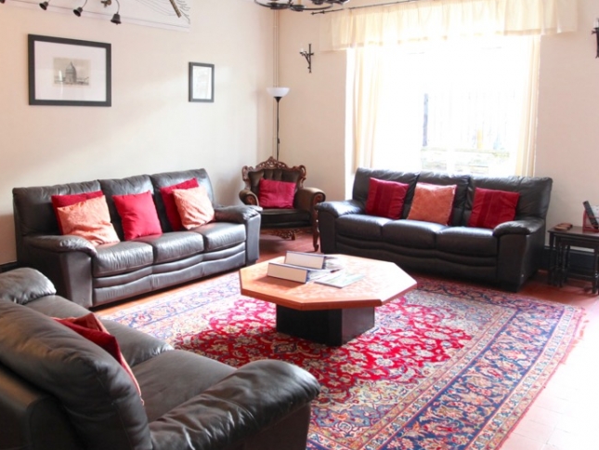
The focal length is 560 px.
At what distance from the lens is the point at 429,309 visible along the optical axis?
417 centimetres

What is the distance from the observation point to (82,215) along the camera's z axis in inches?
171

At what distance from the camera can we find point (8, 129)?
177 inches

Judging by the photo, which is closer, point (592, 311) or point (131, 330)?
point (131, 330)

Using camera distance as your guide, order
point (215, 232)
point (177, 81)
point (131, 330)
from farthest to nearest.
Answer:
point (177, 81) → point (215, 232) → point (131, 330)

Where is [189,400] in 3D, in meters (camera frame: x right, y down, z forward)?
(-0.36, 0.56, 1.86)

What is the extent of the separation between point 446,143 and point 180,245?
3.12 metres

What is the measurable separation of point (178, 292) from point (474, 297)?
2.32 meters

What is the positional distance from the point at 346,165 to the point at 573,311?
10.1 feet

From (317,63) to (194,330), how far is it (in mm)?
3936

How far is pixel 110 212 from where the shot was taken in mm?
4737

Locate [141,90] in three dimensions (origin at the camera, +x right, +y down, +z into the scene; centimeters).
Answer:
(-154, -131, 540)

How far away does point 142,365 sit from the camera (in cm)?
238

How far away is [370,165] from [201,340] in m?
3.52

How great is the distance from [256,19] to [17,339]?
578 cm

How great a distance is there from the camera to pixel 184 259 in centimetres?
461

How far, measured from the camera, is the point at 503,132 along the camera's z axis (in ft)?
18.6

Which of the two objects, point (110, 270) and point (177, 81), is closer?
point (110, 270)

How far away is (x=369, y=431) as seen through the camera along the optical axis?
2624 mm

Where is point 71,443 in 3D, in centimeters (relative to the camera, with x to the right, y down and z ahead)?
(-55, 52, 138)

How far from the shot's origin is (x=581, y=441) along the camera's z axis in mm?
2581

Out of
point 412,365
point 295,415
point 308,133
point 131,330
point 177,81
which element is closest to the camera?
point 295,415

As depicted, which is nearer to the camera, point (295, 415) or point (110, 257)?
point (295, 415)
